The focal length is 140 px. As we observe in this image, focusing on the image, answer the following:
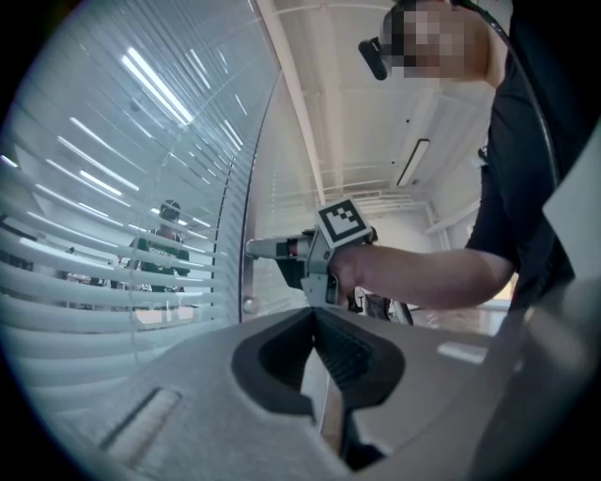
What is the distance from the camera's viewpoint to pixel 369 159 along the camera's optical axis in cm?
261.3

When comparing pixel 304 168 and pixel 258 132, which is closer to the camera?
pixel 258 132

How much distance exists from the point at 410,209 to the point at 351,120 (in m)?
2.603

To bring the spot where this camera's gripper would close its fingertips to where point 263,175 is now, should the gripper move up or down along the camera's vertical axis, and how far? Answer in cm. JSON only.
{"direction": "up", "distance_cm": 21.8}

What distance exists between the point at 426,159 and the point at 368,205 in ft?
5.635

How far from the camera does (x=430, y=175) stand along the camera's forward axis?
2.630m

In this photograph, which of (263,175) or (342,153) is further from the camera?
(342,153)

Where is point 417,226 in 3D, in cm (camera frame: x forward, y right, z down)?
(319.9, 300.8, -29.1)

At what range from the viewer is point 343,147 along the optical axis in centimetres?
239.5

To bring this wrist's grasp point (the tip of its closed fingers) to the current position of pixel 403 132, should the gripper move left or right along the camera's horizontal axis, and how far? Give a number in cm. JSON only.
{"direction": "right", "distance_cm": 181.4}

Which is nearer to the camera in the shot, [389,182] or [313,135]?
[313,135]

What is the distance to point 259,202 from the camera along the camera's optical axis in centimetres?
30.5

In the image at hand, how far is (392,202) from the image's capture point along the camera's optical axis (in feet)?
10.285

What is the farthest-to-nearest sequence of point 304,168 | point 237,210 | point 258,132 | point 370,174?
1. point 370,174
2. point 304,168
3. point 258,132
4. point 237,210

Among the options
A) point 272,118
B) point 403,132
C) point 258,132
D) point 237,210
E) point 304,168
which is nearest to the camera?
point 237,210

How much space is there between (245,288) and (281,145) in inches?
24.49

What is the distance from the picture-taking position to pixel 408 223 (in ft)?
10.777

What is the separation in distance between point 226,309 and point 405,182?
320.1 centimetres

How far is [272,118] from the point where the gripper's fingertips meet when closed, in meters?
0.665

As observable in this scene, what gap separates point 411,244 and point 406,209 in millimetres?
902

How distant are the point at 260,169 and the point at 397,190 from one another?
403.7 centimetres

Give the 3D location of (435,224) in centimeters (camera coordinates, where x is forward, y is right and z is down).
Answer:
(268.8, 313.5, -30.7)

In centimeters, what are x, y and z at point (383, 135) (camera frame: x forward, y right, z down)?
(208.6, 145.9, -188.8)

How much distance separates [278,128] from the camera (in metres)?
0.549

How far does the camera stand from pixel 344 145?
2352 millimetres

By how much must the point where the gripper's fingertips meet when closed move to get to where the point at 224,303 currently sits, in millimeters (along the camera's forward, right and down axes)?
(88, -136, 53)

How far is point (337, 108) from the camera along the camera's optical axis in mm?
1722
